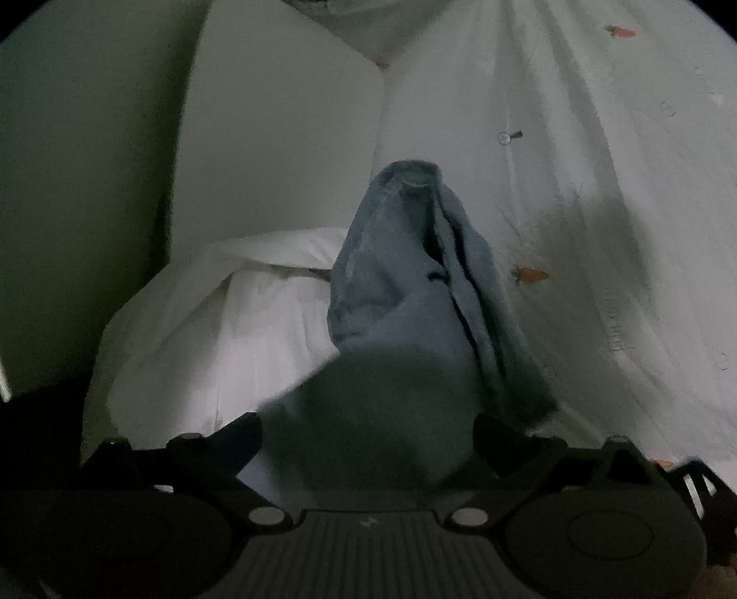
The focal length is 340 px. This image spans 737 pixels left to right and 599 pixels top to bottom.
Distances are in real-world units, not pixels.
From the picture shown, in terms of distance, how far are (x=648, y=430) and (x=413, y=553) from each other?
0.604 m

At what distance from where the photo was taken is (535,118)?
41.6cm

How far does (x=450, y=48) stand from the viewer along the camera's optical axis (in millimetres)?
438

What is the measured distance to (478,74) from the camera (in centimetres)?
43.5

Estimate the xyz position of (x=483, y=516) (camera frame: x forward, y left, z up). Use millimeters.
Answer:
(60, -21, -36)

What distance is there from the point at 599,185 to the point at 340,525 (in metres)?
0.539

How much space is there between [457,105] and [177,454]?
1.960 feet

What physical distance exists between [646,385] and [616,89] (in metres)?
0.469

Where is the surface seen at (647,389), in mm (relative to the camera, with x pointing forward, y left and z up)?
(424, -432, -84)

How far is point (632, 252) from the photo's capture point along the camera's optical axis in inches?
15.56

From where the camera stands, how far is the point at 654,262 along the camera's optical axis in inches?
14.92

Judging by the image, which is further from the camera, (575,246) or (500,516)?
(575,246)

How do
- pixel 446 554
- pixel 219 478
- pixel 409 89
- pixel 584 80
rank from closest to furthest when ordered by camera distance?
pixel 446 554, pixel 219 478, pixel 584 80, pixel 409 89

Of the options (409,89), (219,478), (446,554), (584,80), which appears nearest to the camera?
(446,554)

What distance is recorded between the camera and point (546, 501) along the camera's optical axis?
0.199 ft

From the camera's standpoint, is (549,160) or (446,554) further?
(549,160)

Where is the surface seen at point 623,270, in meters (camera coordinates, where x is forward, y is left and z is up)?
(0.409, -0.364, 0.097)

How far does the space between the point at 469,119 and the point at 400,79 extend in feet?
0.509

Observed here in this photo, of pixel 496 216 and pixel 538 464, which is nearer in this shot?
pixel 538 464

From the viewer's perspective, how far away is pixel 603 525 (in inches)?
1.97

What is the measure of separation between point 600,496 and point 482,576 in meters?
0.035

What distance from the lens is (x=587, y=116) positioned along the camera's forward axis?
14.68 inches

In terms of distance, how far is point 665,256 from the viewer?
36.6 centimetres
